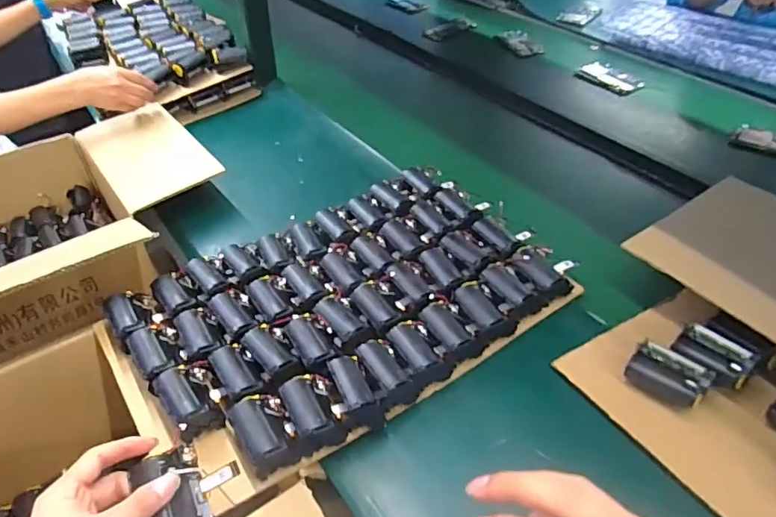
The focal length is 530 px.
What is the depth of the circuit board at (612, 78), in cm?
106.0
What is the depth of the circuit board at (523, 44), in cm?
120.5
